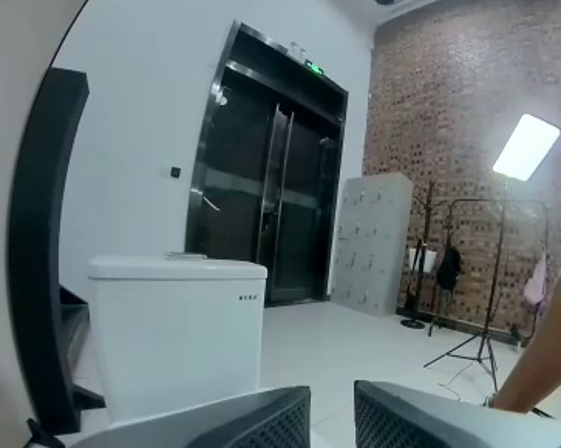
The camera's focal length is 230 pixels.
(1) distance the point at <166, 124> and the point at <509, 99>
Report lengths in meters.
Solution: 3.737 m
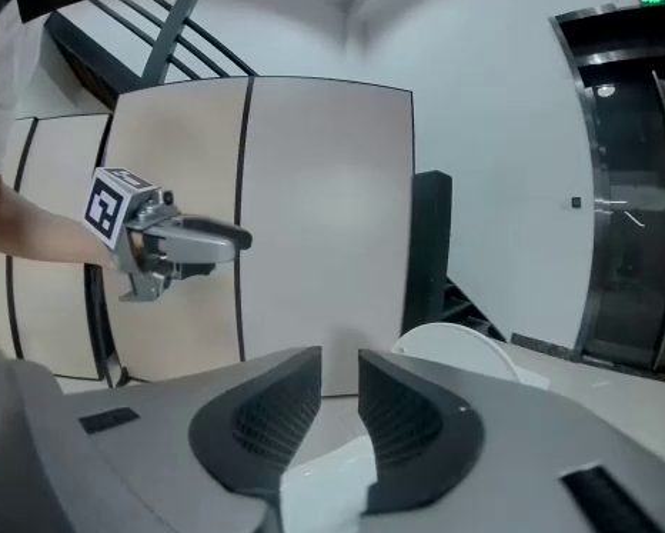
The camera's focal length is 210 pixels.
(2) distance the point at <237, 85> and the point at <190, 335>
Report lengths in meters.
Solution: 1.360 m
